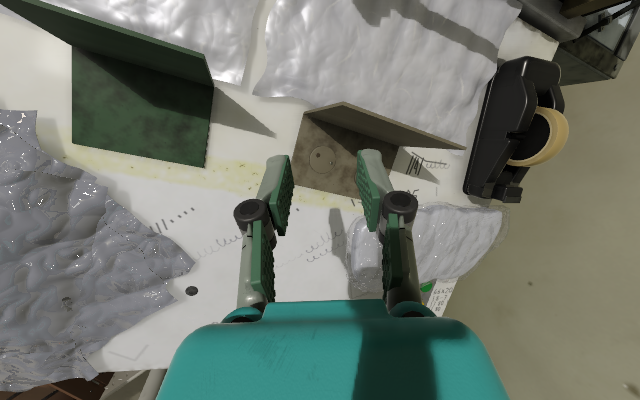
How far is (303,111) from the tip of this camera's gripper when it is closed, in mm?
155

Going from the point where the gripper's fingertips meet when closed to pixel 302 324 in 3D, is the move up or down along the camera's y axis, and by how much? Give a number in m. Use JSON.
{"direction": "down", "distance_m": 0.040}

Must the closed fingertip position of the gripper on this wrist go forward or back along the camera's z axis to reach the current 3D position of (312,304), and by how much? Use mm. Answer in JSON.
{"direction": "back", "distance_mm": 75}

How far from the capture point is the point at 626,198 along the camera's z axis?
2.351ft

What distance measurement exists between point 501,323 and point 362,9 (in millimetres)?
1259

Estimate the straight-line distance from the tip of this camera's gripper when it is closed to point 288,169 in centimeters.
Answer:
2.3

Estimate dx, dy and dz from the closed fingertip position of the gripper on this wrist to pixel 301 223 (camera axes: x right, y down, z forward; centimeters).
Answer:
(-2.6, 4.1, 16.4)

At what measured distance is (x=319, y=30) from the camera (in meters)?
0.23

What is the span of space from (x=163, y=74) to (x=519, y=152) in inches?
16.25

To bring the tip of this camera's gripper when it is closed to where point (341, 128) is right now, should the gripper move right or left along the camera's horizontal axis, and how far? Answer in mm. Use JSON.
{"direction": "right", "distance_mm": 23}

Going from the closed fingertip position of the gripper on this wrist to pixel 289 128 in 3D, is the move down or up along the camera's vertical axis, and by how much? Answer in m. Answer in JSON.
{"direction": "up", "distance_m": 0.070}

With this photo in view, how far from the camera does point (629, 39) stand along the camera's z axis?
0.37 m

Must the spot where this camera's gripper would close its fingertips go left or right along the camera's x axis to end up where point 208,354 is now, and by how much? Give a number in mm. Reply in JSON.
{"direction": "left", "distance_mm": 26}

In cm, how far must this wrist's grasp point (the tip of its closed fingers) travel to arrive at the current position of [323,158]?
14.5

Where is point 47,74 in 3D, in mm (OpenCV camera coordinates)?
(-233, -107, 199)

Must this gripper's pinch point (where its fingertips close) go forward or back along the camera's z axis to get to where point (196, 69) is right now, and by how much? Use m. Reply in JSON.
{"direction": "forward", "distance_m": 0.044}

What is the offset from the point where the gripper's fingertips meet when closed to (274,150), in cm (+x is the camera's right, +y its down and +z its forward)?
(-5.4, -4.6, 12.9)

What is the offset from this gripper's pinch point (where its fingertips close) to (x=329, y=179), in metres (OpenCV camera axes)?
(0.009, -0.015, 0.153)

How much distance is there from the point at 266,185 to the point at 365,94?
0.20 metres

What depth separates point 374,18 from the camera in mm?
241
